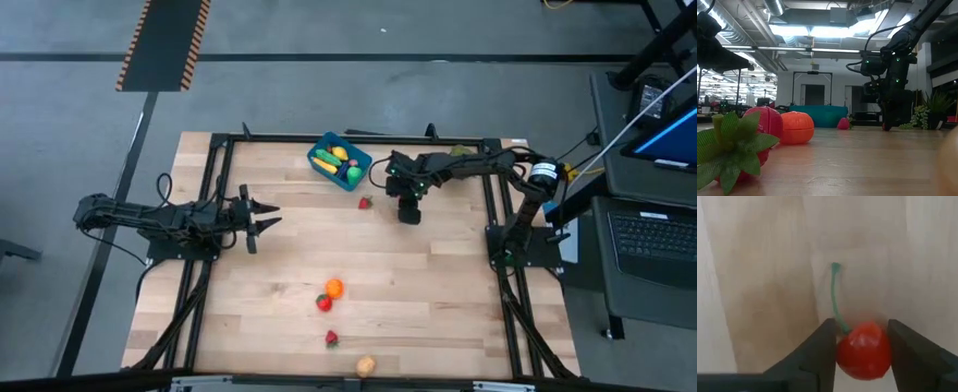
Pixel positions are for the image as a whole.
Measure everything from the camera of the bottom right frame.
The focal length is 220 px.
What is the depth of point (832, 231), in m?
0.106
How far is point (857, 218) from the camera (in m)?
0.104
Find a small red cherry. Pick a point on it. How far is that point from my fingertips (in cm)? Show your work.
Where the fingertips would meet: pixel (859, 334), depth ≈ 10.9 cm
Small red cherry: pixel (863, 354), depth ≈ 9.5 cm
Forward = object depth - fingertip depth = 9.5 - 10.9 = -1.4 cm
Right of the fingertips ≈ 0.0 cm
Down from the fingertips ≈ 0.6 cm
Total distance = √(forward² + right² + down²) = √((-1.4)² + 0.0² + 0.6²) = 1.5 cm
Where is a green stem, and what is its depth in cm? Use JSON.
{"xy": [834, 294], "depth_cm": 11.0}
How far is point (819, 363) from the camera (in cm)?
6.4
